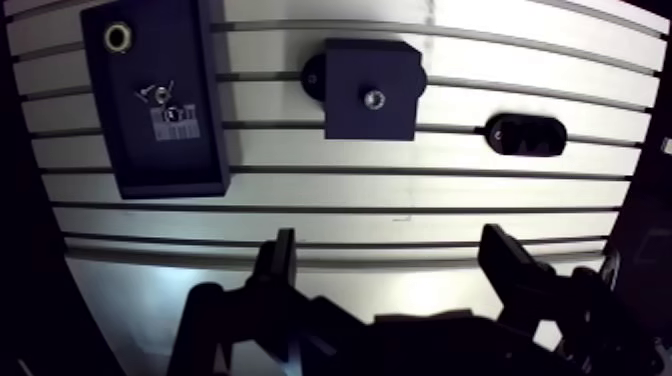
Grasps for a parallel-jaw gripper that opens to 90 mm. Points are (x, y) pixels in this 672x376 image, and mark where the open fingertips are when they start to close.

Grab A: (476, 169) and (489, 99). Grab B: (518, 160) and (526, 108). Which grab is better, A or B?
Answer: B

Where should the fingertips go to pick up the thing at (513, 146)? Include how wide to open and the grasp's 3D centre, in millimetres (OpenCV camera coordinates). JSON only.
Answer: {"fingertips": [[520, 109], [527, 159]], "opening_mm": 62, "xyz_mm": [218, -61, 369]}

